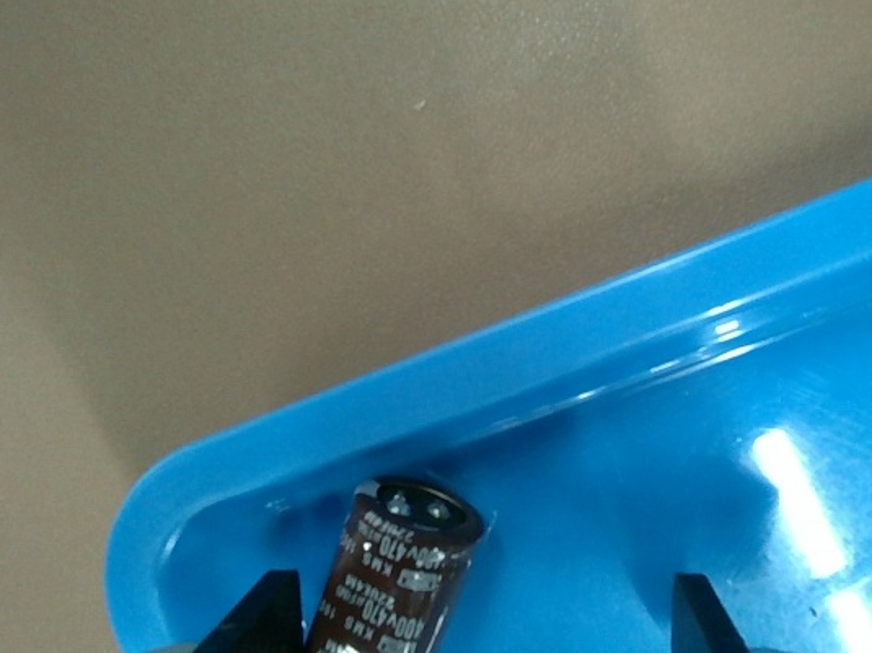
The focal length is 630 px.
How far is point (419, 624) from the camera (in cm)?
13.3
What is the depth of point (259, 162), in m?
0.154
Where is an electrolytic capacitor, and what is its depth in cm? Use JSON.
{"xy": [411, 534], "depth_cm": 12.9}
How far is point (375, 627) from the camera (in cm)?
13.3
